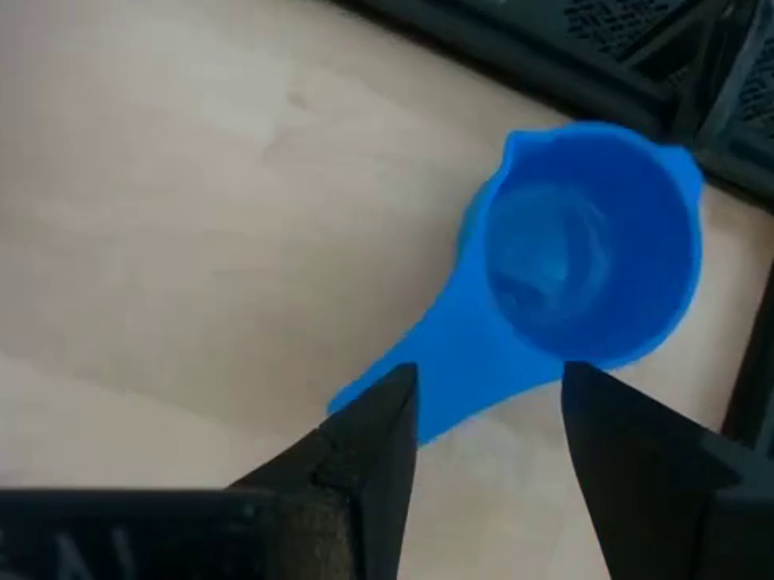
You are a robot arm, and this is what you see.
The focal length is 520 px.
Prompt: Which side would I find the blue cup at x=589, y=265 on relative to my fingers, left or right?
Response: The blue cup at x=589, y=265? right.

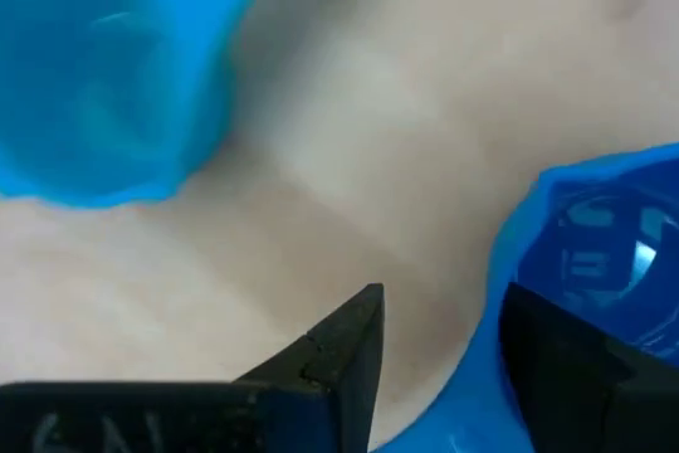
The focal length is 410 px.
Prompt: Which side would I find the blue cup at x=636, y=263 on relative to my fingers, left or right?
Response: The blue cup at x=636, y=263? right.

